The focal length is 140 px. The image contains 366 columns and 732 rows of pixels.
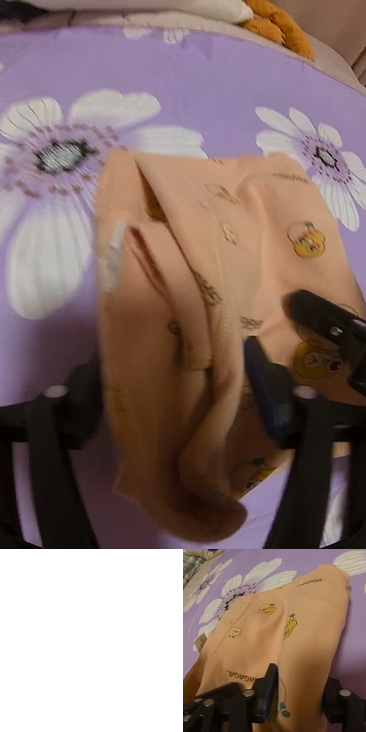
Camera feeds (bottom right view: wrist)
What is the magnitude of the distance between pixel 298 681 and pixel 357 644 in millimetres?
81

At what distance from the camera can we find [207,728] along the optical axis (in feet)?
0.18

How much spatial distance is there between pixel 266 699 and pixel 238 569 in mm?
381

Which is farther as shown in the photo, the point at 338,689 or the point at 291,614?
the point at 291,614

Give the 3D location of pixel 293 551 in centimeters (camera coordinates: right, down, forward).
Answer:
(3.7, -20.7, 27.2)

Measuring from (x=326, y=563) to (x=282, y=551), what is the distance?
14.8 centimetres

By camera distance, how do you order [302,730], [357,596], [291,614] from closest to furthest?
[302,730], [291,614], [357,596]

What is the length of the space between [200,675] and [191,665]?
5.91 inches

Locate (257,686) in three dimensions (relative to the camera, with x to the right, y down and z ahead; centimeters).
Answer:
(-1.2, 3.1, 9.0)

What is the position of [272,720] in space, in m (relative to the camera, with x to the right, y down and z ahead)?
(-0.004, 0.061, 0.093)

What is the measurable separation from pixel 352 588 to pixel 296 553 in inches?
6.93

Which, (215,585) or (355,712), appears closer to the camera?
(355,712)

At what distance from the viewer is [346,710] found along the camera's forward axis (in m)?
0.06

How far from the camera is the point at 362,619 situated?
0.430 ft

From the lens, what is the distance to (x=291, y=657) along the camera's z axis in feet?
0.32

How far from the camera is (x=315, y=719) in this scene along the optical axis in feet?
0.26

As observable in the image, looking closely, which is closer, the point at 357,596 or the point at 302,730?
the point at 302,730

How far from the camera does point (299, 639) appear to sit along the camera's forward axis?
3.96 inches

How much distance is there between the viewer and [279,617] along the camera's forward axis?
0.504 feet

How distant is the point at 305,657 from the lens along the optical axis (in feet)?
0.30

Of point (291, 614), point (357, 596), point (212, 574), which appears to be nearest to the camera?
point (291, 614)

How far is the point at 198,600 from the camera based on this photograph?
39.8 cm

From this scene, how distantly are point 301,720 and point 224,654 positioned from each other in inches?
3.81
